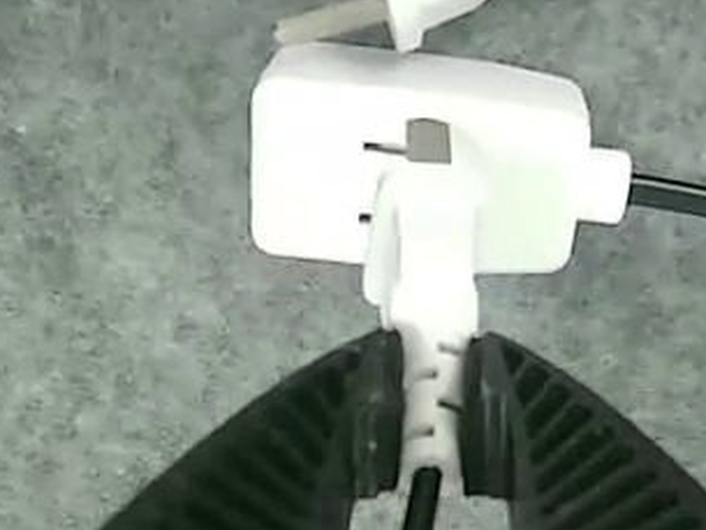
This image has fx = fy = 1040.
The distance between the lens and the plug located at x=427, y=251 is 13.8 cm.
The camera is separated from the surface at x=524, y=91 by 14.9 cm.
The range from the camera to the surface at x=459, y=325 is 13.4 cm.
